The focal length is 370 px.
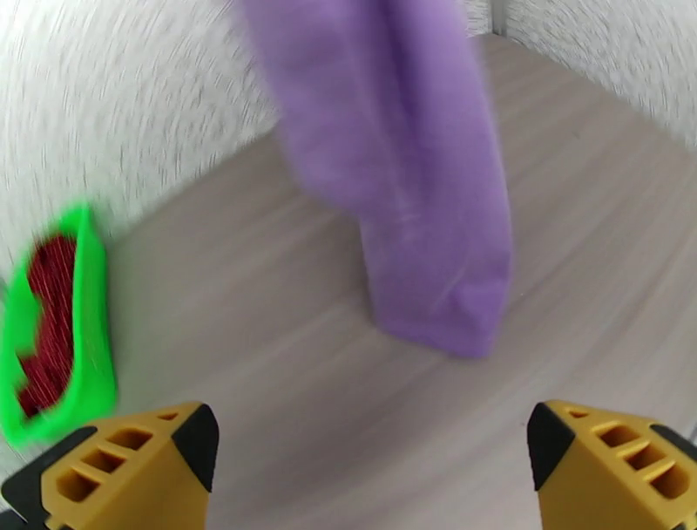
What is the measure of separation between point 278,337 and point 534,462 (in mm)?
306

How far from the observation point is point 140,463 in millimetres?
55

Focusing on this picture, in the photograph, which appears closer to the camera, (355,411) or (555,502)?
(555,502)

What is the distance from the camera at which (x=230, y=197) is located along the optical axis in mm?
504

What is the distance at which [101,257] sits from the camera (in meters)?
0.472

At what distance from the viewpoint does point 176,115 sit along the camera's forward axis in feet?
1.612

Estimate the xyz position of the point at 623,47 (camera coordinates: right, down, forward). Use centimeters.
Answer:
(49.2, -39.1, 44.3)

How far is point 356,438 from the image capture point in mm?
286

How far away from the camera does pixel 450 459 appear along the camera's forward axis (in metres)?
0.260

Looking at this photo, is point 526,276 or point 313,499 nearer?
point 313,499

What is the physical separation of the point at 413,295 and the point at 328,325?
0.111 meters

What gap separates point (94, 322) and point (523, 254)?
0.517 m

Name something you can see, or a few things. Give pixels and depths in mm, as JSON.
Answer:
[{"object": "basket", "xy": [91, 349], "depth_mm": 325}]

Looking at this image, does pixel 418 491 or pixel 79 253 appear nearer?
pixel 418 491

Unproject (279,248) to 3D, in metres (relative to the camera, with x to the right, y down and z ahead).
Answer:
(-0.095, -0.011, 0.428)

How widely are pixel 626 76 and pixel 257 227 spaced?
2.337 feet

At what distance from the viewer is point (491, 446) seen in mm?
259

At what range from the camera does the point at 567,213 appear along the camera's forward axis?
37.6cm
